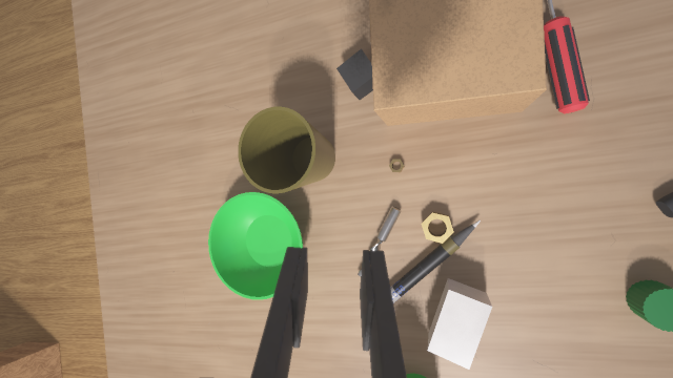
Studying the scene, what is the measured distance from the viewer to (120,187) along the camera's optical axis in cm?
43.7

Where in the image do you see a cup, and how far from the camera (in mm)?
(283, 151), 335 mm

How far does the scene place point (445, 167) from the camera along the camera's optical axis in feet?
1.007

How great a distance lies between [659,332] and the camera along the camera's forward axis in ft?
0.845

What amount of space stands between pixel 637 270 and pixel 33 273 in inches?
80.41

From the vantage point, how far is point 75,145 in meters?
1.362

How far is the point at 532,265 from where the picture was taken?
0.935 feet

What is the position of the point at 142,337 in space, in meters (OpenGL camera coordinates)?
(-0.259, -0.199, -0.428)

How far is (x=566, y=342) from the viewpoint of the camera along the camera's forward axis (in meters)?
0.278

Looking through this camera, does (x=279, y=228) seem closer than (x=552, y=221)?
No

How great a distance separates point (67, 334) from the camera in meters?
1.388

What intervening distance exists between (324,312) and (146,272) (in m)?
0.252

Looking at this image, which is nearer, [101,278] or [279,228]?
[279,228]

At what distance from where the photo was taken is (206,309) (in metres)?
0.395

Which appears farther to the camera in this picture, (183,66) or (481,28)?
(183,66)

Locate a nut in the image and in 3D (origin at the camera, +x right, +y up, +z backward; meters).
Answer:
(393, 162), at (0.057, 0.026, -0.316)

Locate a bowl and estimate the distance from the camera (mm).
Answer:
(251, 244), 370 mm

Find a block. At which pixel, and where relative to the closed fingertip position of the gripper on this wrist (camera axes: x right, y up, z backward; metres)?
[459, 322], offset (0.105, -0.081, -0.146)

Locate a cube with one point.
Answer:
(358, 74)

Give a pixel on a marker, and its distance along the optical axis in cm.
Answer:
(430,263), 29.9 cm

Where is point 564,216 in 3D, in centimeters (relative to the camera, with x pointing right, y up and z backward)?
(19.7, -2.4, -27.7)

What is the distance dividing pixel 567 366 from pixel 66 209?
175.8cm

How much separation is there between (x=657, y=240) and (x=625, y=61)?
0.149 m
